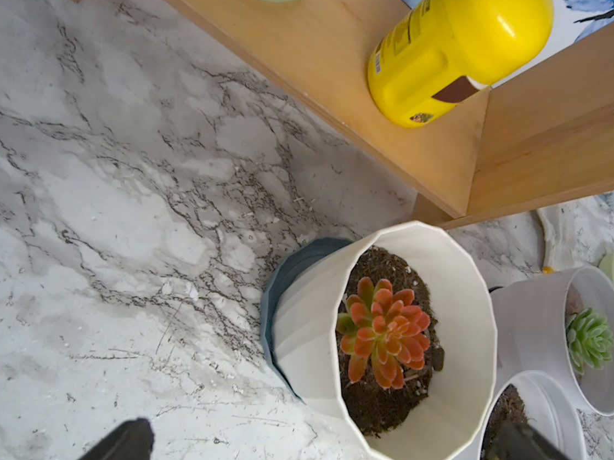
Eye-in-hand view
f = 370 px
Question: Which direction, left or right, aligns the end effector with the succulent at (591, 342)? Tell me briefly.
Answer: I'm going with right.

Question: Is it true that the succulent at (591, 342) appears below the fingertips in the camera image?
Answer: No.

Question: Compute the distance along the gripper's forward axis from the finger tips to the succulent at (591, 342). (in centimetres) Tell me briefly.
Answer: 20.5 centimeters.

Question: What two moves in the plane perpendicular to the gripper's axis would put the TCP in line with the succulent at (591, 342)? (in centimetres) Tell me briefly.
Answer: Shift 25.3 centimeters to the right and 15.8 centimeters down.

